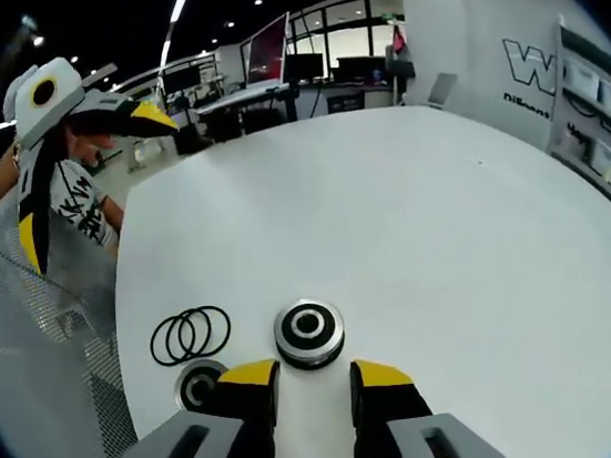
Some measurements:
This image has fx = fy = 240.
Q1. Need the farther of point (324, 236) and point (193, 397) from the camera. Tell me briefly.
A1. Of point (324, 236) and point (193, 397), the one with the larger depth is point (324, 236).

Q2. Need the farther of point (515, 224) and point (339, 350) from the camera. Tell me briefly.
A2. Of point (515, 224) and point (339, 350), the one with the larger depth is point (515, 224).

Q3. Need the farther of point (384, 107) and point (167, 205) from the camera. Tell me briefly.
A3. Of point (384, 107) and point (167, 205), the one with the larger depth is point (384, 107).

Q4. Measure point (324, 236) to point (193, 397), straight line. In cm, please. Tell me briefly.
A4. Straight-line distance, point (324, 236) to point (193, 397): 17.0 cm.

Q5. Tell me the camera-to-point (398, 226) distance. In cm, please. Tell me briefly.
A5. The estimated depth of point (398, 226) from the camera is 22.0 cm.

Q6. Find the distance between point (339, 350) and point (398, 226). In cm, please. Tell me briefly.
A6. The direct distance between point (339, 350) and point (398, 226) works out to 14.1 cm.

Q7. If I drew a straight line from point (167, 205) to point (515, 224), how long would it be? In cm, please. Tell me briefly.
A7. Point (167, 205) and point (515, 224) are 47.9 cm apart.

